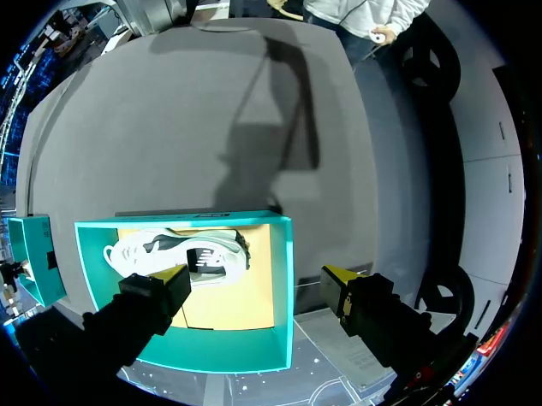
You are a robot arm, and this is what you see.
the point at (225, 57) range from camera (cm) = 34.3
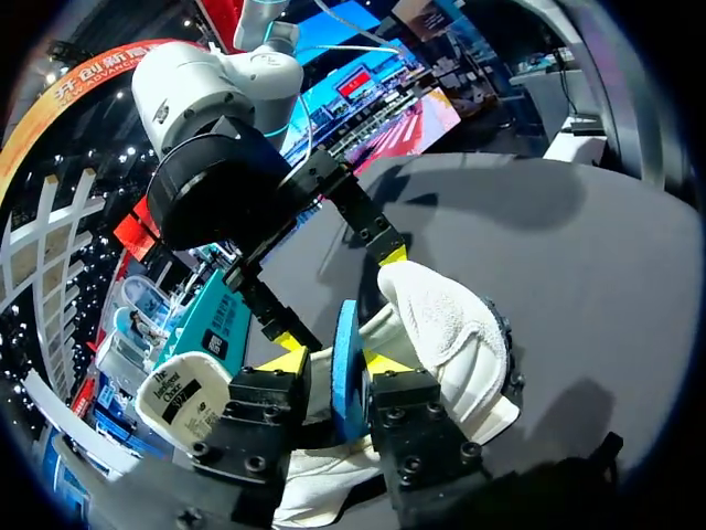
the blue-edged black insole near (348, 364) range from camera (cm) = 9.9
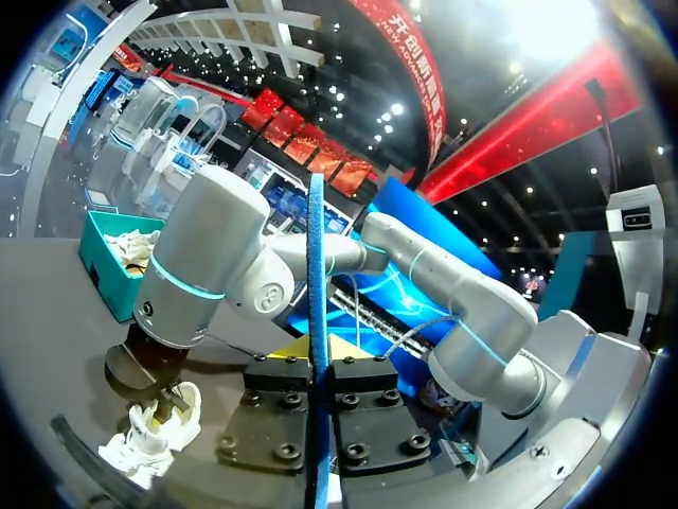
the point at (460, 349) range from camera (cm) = 26.1
